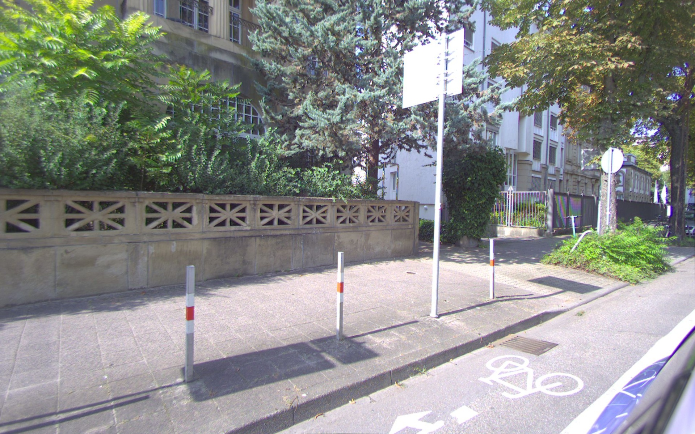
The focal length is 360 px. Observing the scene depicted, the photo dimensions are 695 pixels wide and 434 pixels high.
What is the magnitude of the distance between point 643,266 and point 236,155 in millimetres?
9475

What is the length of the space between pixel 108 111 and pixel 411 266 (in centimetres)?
641

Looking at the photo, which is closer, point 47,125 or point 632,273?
point 47,125

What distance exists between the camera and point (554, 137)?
32.2 metres

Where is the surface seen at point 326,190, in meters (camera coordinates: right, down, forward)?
(-0.36, -0.46, 7.84)

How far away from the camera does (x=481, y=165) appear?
35.3 ft

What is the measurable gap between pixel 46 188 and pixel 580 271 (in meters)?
10.0

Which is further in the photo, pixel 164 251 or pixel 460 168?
pixel 460 168

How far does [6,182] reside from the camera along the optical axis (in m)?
4.21

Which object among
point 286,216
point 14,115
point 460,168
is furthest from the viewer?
point 460,168

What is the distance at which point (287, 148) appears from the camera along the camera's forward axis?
28.3ft

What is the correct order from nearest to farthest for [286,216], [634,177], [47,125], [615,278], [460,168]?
[47,125], [286,216], [615,278], [460,168], [634,177]

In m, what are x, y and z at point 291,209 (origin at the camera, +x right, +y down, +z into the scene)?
(-1.00, -0.06, 7.00)

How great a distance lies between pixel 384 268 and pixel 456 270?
163 centimetres

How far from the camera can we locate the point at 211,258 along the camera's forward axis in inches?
231

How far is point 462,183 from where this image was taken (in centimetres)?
1095

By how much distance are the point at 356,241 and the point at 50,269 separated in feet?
17.5

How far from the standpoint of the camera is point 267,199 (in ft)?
21.6

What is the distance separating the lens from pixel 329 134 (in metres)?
7.04

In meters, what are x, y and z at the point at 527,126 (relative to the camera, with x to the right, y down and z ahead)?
(14.37, -6.44, 27.92)

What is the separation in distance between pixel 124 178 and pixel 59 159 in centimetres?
107

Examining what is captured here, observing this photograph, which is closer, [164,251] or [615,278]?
[164,251]

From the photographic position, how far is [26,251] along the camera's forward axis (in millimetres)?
4349
